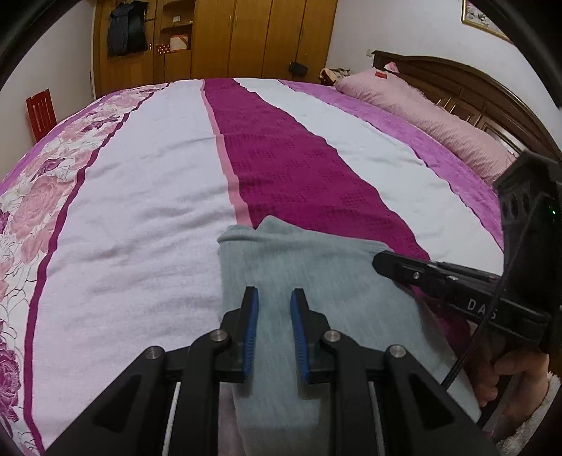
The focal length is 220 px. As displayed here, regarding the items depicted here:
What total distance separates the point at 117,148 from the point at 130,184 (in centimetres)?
13.6

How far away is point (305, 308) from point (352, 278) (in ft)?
0.228

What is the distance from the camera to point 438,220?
0.250m

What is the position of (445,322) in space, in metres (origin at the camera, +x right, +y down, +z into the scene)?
(0.153, 0.073, 0.134)

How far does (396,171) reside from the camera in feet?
1.078

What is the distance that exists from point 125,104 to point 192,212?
0.646 m

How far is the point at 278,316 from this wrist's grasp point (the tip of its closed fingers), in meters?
0.014

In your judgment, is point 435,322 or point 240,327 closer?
point 240,327

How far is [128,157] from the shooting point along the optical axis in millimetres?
246

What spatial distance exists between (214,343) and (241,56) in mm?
2643

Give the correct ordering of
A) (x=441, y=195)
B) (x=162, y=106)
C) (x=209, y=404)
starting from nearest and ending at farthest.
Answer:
(x=209, y=404) < (x=441, y=195) < (x=162, y=106)

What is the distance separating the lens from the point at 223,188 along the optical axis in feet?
0.717

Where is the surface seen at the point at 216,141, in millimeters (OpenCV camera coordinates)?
(-85, -150, 298)

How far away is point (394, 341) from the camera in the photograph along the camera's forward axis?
0.387 feet

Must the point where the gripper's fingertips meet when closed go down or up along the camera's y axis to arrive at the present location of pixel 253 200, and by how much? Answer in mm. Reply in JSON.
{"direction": "up", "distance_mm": 73}

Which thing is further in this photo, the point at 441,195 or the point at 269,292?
the point at 441,195

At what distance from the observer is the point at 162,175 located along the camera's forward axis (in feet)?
0.731

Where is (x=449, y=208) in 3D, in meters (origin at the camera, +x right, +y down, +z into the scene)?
(0.319, -0.057, 0.287)

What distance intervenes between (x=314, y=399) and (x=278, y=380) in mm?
22

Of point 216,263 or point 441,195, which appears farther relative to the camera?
point 441,195

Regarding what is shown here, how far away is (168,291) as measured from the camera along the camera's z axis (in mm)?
136

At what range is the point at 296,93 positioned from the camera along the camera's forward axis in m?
0.728

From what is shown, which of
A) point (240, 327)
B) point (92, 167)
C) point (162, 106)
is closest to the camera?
point (240, 327)

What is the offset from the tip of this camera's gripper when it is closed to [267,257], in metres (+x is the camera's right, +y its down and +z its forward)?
(-0.003, -0.021, 0.030)

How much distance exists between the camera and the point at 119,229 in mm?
163

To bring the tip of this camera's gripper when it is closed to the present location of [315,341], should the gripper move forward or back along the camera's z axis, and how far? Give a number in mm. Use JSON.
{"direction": "back", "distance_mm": 53}

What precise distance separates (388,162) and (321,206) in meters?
0.238
